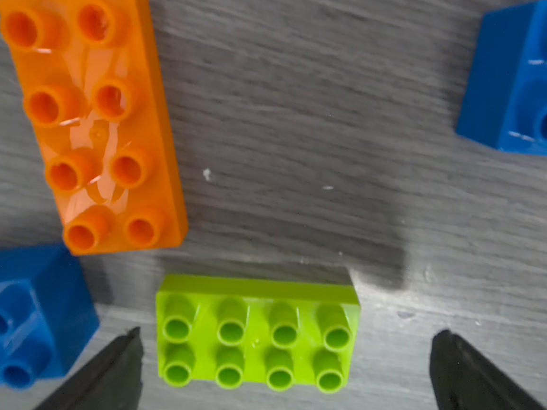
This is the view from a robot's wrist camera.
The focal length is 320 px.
To tow the blue brick at (8, 320) over to the lime brick at (271, 332), which way should the robot drag it, right or left?

right

If the photo were rotated 90 degrees clockwise, would the blue brick at (8, 320) appear below or above the lime brick at (271, 332)?

above

